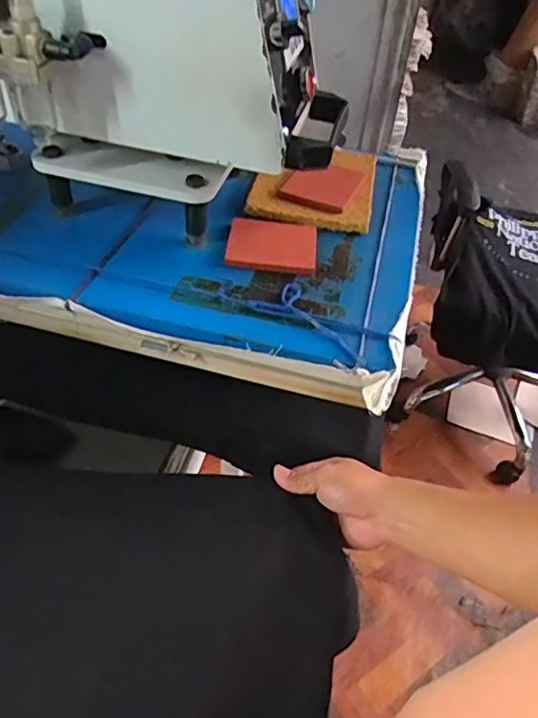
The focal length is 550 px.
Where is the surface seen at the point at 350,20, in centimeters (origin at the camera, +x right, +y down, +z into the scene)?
(22.0, -91.1, 149.4)

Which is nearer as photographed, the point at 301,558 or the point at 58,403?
the point at 301,558

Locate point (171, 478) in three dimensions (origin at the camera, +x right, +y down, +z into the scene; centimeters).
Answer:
(-9.9, 12.1, 56.4)

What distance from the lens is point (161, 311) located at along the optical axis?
0.506 m

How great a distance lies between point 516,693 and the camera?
0.297 meters

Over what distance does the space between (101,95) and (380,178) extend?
13.93 inches

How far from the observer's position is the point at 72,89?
1.628 ft

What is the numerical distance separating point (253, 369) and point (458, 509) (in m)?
0.212

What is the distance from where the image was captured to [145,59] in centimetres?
46.5

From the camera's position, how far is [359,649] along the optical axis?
1.250 m

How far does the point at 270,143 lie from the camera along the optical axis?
48.4 cm

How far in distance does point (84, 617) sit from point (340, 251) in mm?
417

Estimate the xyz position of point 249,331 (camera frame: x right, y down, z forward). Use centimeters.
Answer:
(-1.8, -2.4, 49.5)

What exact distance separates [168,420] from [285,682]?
30.0cm

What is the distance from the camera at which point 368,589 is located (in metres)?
1.361

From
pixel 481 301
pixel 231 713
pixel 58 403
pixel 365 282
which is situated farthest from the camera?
pixel 481 301

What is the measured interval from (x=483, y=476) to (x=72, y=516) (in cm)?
148.3

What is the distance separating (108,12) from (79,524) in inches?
16.72

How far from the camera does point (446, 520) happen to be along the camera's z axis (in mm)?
457

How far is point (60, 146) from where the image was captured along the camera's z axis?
558 millimetres

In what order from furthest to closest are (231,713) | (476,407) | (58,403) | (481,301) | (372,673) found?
(476,407)
(481,301)
(372,673)
(58,403)
(231,713)

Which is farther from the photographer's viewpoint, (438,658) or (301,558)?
(438,658)

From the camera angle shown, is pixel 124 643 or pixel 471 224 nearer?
pixel 124 643
